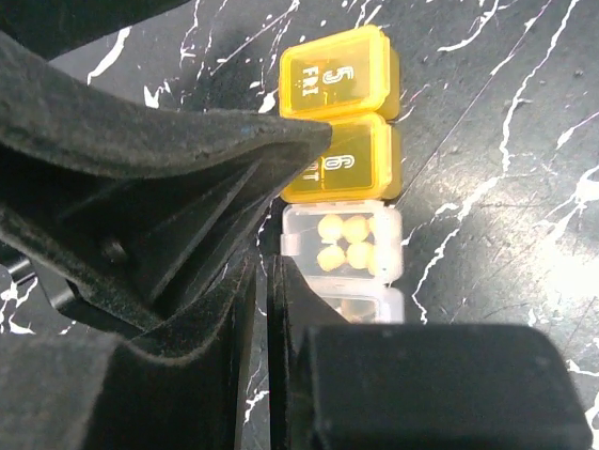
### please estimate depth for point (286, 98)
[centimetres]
15.1 cm.

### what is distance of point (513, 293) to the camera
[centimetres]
14.8 cm.

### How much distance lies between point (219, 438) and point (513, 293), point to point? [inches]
4.5 in.

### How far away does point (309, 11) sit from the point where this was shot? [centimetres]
17.5 cm.

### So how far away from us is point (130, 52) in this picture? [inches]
8.0 in.

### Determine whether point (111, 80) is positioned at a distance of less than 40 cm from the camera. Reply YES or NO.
YES.

